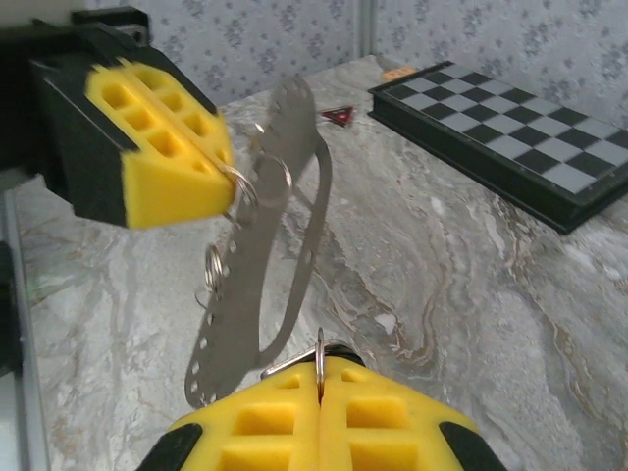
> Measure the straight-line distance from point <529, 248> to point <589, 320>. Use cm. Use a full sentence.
From point <529, 248> to point <589, 320> it is 9.2 centimeters.
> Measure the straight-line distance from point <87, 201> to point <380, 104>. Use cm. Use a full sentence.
From point <87, 201> to point <380, 104> it is 53.1 centimeters.
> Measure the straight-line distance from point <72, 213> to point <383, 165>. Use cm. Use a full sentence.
From point <72, 213> to point <383, 165> it is 42.9 centimeters.
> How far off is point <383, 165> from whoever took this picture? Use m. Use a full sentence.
The depth of point <383, 165> is 0.537 meters.
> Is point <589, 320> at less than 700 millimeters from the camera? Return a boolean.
true
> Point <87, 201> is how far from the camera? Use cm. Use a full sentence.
Looking through the camera, point <87, 201> is about 14.9 centimeters away.
